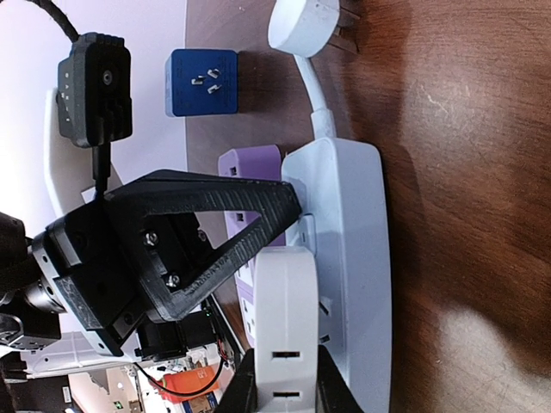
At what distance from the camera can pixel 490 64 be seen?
2.61 inches

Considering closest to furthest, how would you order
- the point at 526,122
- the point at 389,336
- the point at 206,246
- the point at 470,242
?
the point at 526,122 → the point at 470,242 → the point at 389,336 → the point at 206,246

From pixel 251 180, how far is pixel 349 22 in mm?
86

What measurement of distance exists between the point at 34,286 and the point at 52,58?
0.478 m

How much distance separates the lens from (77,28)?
381 mm

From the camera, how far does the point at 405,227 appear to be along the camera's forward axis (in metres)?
0.111

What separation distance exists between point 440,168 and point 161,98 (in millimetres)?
529

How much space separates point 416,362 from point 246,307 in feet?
0.446

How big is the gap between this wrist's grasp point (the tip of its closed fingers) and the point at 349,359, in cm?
2.6

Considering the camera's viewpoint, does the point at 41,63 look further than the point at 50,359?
Yes

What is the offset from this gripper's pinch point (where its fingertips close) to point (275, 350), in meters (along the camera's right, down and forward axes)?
(-0.003, -0.018, -0.025)

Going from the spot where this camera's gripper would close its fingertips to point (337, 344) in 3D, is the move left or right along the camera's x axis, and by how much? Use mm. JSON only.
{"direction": "right", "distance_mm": 20}

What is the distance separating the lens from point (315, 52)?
0.107 meters

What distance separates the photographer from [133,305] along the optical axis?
0.394 feet

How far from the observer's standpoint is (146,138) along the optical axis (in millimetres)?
511

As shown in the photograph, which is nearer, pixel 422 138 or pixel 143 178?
pixel 422 138

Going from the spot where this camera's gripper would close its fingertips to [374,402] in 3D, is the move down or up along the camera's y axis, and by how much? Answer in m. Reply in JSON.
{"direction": "down", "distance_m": 0.031}

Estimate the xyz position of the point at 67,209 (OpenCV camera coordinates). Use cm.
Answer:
(-10.4, 0.2, 11.7)

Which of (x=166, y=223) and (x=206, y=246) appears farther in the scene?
(x=206, y=246)

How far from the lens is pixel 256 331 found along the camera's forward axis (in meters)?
0.068

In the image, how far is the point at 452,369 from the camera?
0.091m

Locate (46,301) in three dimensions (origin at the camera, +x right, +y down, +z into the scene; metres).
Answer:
(-0.152, 0.063, 0.141)

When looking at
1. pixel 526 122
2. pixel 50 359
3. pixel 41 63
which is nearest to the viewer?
pixel 526 122

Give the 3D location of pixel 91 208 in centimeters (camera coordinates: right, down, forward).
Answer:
(-7.7, 0.2, 10.3)

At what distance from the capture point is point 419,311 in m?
0.107

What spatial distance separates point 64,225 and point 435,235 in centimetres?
13.9
